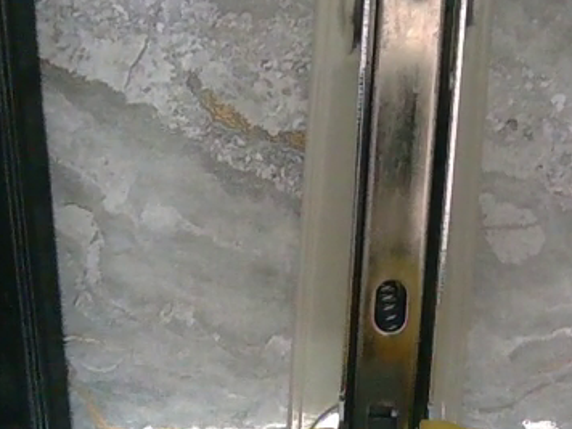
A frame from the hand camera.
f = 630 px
How far off is the surface at (328, 254) from whoever took this picture? Report lengths in inches.
=> 4.8
Out of the surface at (60, 118) and the surface at (375, 127), which one is the farther away?
=> surface at (60, 118)
Judging from the image, how far is the surface at (526, 174) from the surface at (532, 209)? Report lengths in inches.
=> 0.3
What's the distance from my viewpoint to the surface at (89, 225)? Report lengths in inches.
=> 5.4
Checking: how far is the surface at (526, 174) from my camera right now? Report lengths in inches.
=> 4.8
